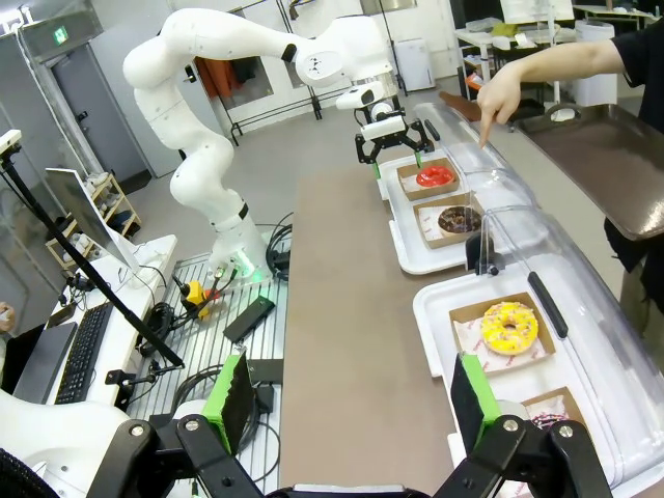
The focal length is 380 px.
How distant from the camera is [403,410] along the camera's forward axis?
0.53 m

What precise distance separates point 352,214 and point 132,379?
72.3 cm

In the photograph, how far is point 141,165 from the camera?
4061mm

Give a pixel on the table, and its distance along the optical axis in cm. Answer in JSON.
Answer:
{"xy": [342, 310], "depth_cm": 71.6}

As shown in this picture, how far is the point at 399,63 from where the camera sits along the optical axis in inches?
147.72

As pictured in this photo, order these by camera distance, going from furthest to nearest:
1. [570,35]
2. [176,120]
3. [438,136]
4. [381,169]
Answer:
1. [570,35]
2. [381,169]
3. [176,120]
4. [438,136]

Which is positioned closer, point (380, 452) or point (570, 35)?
point (380, 452)

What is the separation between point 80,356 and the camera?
0.90m

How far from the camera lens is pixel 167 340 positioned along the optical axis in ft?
3.28

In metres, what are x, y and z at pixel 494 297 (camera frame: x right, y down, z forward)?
(0.280, 0.070, 0.607)

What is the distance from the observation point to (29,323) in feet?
6.97

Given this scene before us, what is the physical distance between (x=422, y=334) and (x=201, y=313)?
0.69 m

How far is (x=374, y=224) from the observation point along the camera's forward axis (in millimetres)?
888

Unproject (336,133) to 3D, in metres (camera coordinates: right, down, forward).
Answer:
(0.039, -1.195, 3.503)

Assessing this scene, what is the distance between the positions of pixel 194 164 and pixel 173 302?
484mm

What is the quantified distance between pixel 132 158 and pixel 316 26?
2635 millimetres

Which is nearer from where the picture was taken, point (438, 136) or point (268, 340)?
point (438, 136)

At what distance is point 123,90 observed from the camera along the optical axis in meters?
3.54
